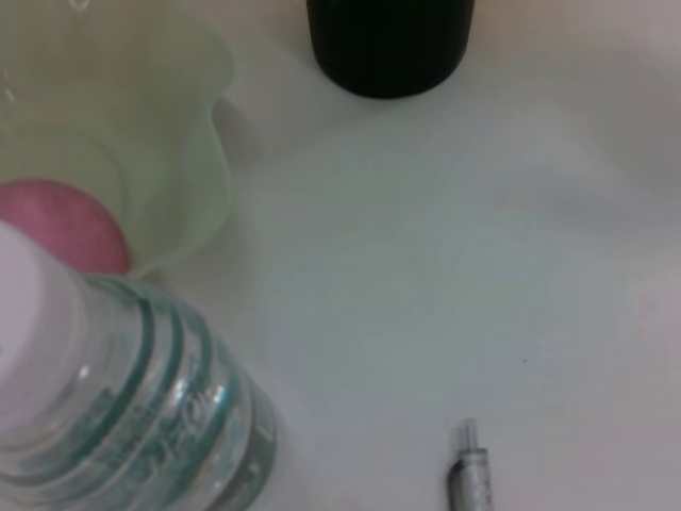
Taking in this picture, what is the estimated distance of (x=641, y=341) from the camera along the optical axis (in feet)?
0.860

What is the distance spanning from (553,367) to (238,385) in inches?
5.70

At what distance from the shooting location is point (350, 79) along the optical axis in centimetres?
31.3

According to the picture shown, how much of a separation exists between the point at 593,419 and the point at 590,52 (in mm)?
177

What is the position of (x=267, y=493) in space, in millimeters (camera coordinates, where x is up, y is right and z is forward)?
(-89, -25, 248)

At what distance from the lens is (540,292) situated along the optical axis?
0.894ft

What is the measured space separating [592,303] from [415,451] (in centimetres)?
9.5

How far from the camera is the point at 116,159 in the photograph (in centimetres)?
31.2

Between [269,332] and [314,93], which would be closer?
[269,332]

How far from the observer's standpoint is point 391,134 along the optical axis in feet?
1.008

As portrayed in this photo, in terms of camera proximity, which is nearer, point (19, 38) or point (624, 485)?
point (624, 485)

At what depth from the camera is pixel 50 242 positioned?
0.261 meters

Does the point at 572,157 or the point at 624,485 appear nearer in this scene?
the point at 624,485

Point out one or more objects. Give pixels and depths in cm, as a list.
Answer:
- pink peach (59, 223): 26.6 cm

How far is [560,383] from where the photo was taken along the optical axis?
0.258m

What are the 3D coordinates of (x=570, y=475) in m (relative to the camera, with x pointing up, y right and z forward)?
(-0.081, 0.088, 0.244)

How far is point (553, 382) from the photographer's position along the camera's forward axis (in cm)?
25.8

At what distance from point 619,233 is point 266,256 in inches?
6.01
